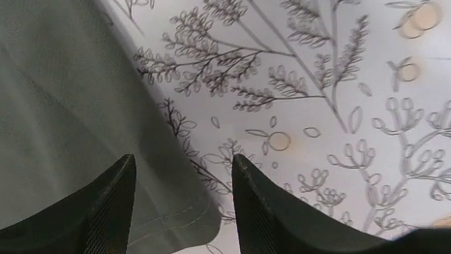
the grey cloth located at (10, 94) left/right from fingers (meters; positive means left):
+0.077
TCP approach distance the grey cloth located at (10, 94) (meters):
0.033
